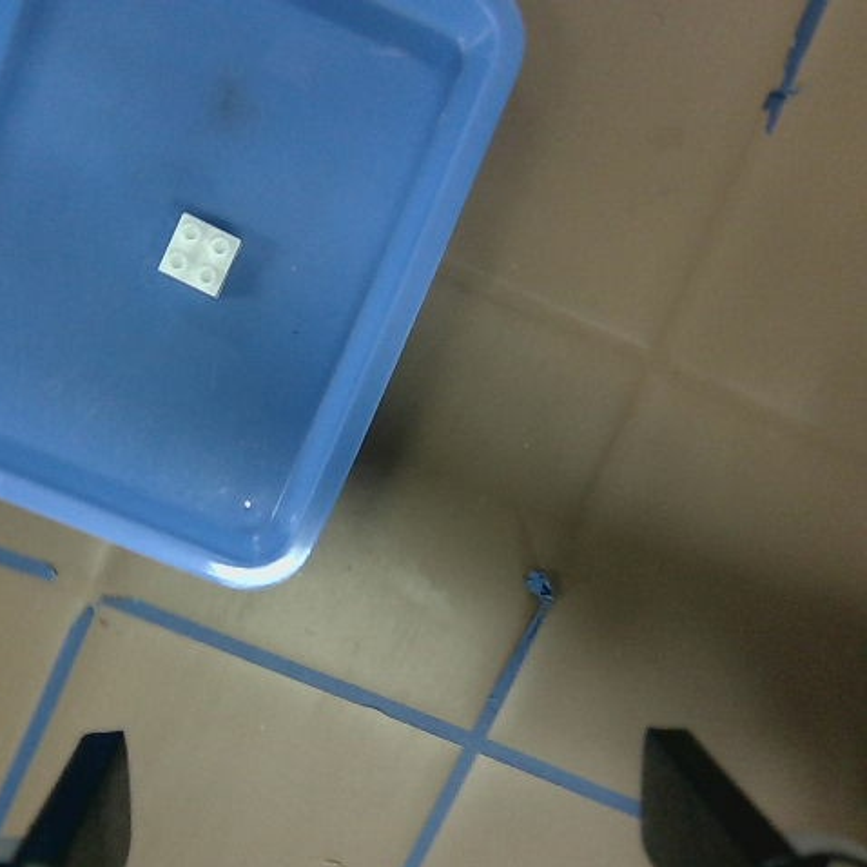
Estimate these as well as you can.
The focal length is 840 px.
(1) Along the approach axis, how far is the blue tray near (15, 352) ahead of the jaws? No need to be exact. Answer in a sentence.
Solution: The blue tray lies ahead of the gripper tips, along the gripper axis, by 30 centimetres.
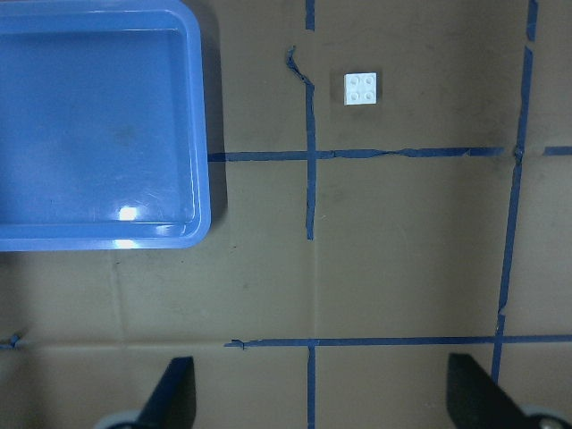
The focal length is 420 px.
(2) Along the approach axis, how far is the blue tray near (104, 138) ahead of the jaws? No need to be exact. Answer in a sentence.
Solution: The blue tray lies ahead of the gripper tips, along the gripper axis, by 33 centimetres.
